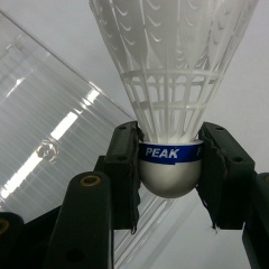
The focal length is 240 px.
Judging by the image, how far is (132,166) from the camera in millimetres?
80

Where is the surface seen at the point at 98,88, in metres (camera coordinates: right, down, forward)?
(-0.042, -0.055, 0.287)

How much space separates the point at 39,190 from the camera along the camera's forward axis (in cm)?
26.3

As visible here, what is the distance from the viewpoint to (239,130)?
0.927ft

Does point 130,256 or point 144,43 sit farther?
point 130,256

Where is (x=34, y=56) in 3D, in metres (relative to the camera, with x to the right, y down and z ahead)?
(-0.119, -0.092, 0.291)

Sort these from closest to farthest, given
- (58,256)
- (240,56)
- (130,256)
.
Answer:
(58,256), (130,256), (240,56)

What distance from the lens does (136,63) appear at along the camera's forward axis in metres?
0.079

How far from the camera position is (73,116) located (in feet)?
0.917

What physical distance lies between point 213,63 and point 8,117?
260 mm

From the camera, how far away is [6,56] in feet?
0.952

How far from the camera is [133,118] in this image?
28.1cm

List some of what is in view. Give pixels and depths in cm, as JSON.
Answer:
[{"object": "white plastic shuttlecock", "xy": [171, 84], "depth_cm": 7.9}]

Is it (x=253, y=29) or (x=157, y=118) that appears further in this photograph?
(x=253, y=29)

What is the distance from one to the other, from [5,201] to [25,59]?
0.529 ft

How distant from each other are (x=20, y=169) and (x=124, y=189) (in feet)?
0.738

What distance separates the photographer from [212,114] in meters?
0.285
